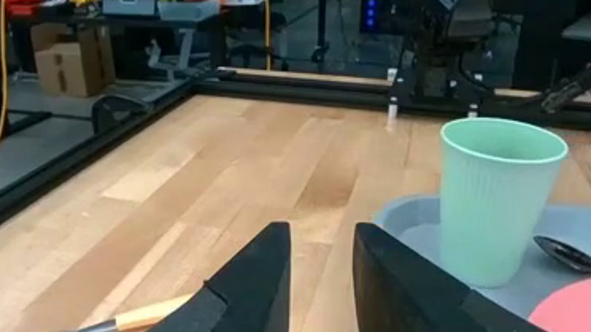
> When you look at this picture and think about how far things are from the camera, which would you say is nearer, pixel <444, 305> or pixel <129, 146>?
pixel <444, 305>
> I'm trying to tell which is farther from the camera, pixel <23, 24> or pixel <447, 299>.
pixel <23, 24>
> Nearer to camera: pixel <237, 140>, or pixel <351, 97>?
pixel <237, 140>
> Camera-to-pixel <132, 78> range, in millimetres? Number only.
3552
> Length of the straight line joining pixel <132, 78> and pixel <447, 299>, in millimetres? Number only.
3724
